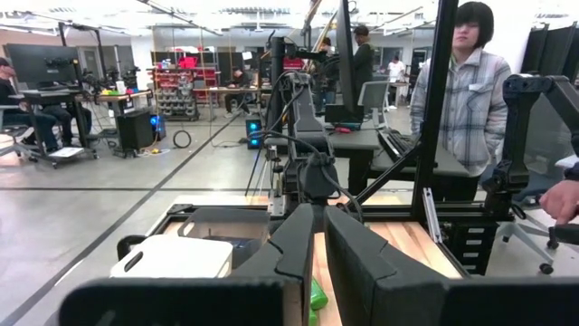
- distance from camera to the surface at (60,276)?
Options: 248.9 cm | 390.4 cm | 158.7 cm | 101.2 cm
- 158.7 cm
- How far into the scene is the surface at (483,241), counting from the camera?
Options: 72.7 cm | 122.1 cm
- 72.7 cm
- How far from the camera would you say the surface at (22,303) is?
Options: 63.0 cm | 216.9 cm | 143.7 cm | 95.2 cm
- 143.7 cm
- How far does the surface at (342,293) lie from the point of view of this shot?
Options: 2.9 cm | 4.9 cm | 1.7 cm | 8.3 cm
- 8.3 cm
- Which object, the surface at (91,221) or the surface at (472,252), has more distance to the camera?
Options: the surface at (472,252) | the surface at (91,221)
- the surface at (91,221)
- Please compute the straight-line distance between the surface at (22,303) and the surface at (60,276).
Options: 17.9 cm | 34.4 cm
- 17.9 cm
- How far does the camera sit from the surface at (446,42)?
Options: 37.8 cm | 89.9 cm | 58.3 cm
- 58.3 cm
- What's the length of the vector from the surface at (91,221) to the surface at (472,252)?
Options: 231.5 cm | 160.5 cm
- 231.5 cm
